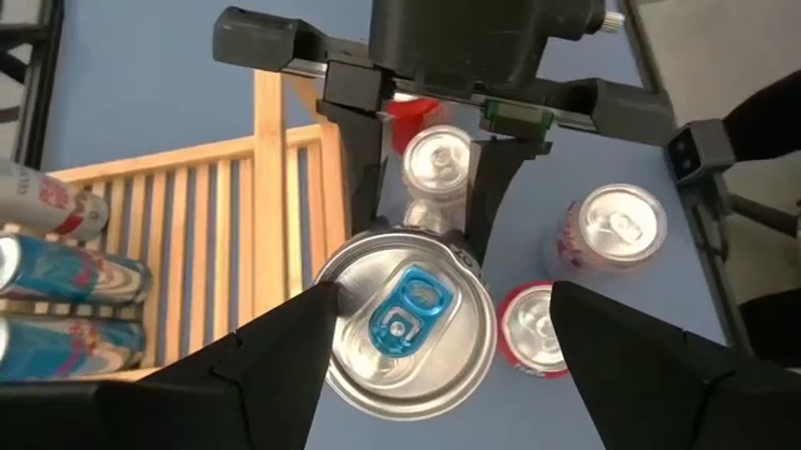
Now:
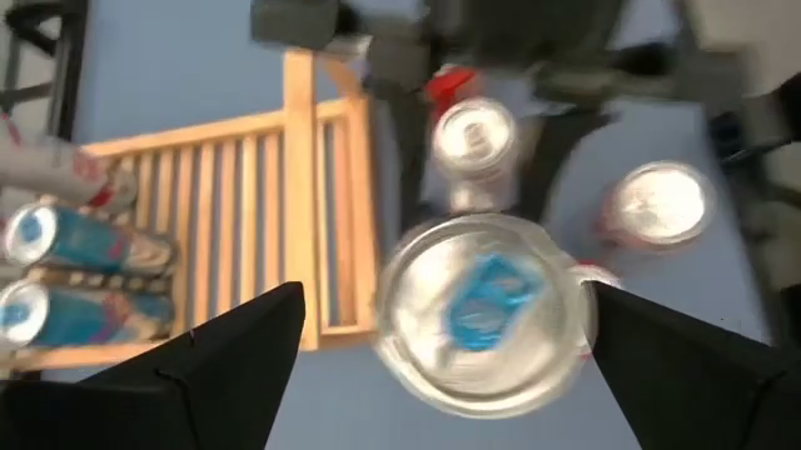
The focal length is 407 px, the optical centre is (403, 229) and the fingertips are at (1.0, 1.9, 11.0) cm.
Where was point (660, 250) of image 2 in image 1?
[621, 269]
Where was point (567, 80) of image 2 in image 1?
[507, 111]
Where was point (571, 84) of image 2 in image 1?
[511, 115]
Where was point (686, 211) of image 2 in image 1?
[643, 231]
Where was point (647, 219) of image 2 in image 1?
[607, 238]
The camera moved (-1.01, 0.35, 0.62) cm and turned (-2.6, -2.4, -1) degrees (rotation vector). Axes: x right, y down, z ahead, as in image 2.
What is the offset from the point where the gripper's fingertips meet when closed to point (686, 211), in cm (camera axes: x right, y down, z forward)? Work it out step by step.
Same point in image 1: (643, 231)
Lens distortion: small, but the point shifts too little to triangulate reliably
Depth by eye ~ 27.3 cm
Right of the camera ~ 19.2 cm
Down from the camera ~ -1.2 cm
Offset = (right, down, depth) - fingertips = (19.2, -1.2, 27.3) - (1.0, 1.9, 11.0) = (18.2, -3.1, 16.3) cm
Between the fingers? no
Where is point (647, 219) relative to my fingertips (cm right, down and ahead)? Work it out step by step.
Same point in image 1: (607, 238)
Lens distortion: small, but the point shifts too little to triangulate reliably
Depth by eye ~ 27.3 cm
Right of the camera = (x - centre x) * depth / focal length = (647 - 403) * 27.3 / 407 = 16.4 cm
Down from the camera = (y - centre y) * depth / focal length = (219 - 229) * 27.3 / 407 = -0.7 cm
Offset = (right, down, depth) - fingertips = (16.4, -0.7, 27.3) - (1.0, 1.9, 11.0) = (15.4, -2.6, 16.3) cm
Between the fingers? no
